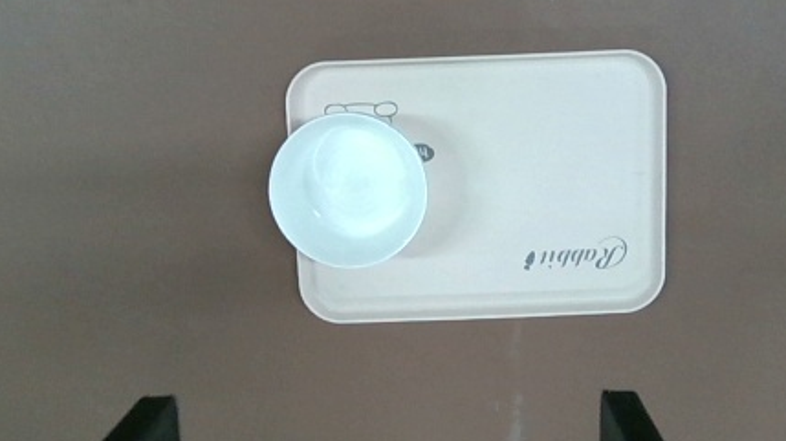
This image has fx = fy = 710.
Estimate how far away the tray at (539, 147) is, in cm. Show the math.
Real size ≈ 22.0 cm
Opposite edges: (473, 58), (484, 318)
Size in pixels = √((484 - 473)² + (318 - 58)²) = 260 px
Depth = focal length · real size / size in pixels = 710 · 22.0 / 260 = 60.1 cm
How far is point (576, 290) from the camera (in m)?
0.600
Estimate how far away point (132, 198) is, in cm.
59.3
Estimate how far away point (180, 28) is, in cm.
57.3
